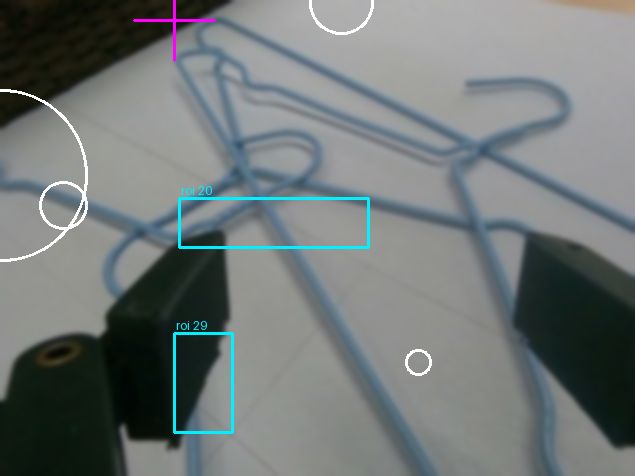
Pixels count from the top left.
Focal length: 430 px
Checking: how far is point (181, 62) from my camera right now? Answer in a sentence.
The depth is 13.9 inches.
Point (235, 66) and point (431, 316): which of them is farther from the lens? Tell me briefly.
Point (235, 66), I'd say.
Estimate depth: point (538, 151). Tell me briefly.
9.3 inches.
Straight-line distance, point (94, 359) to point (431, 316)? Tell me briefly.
approx 5.7 inches
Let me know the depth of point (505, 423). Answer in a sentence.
That's 6.0 inches.
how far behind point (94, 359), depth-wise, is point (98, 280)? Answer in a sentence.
That's about 6.2 inches.
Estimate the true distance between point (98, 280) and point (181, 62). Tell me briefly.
Around 8.3 inches, point to point.
